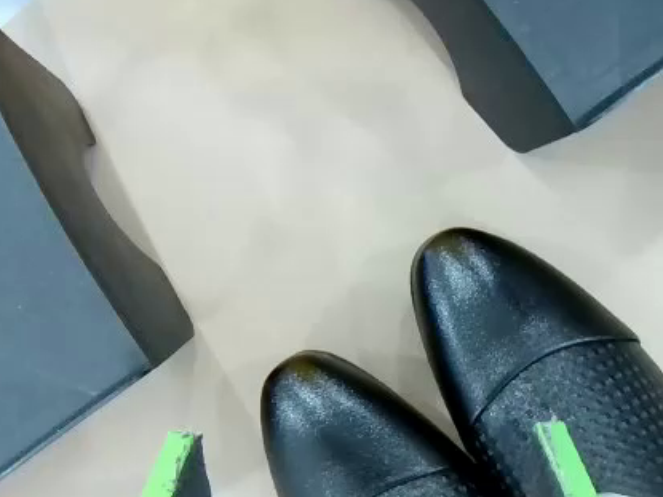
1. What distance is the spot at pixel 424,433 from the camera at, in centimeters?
20.8 cm
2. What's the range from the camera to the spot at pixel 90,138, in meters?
0.295 m
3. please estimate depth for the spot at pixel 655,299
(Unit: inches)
9.2 in
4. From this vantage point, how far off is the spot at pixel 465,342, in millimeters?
206 mm
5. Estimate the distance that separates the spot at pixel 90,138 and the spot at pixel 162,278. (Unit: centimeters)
9.4 cm
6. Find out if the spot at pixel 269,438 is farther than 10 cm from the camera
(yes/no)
yes
